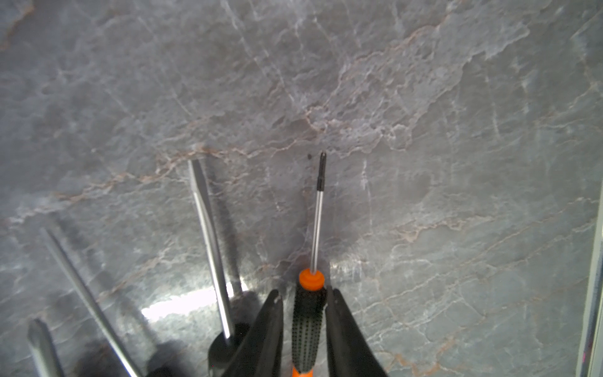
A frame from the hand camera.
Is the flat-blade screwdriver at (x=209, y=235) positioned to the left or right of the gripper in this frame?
left
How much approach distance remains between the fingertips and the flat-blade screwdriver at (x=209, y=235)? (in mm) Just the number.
7
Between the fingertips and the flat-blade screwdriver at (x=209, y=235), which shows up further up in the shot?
the flat-blade screwdriver at (x=209, y=235)
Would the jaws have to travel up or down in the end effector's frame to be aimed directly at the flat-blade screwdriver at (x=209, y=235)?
up
